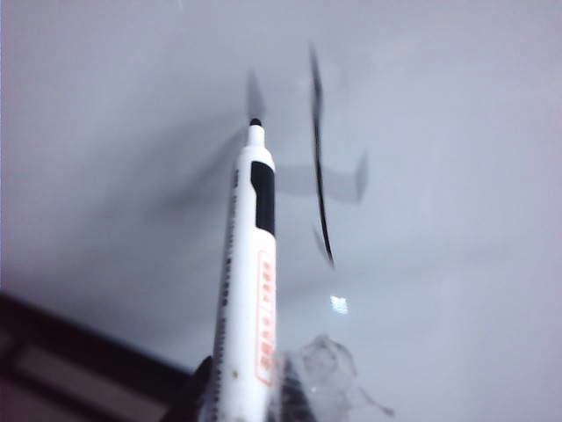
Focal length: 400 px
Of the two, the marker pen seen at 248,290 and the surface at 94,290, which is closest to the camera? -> the marker pen seen at 248,290
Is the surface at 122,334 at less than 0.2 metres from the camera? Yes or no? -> no
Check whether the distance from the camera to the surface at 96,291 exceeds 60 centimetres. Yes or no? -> no
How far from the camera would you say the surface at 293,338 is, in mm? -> 282 millimetres
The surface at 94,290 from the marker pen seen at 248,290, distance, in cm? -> 32.6 centimetres
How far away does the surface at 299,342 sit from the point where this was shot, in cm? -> 28.2 centimetres
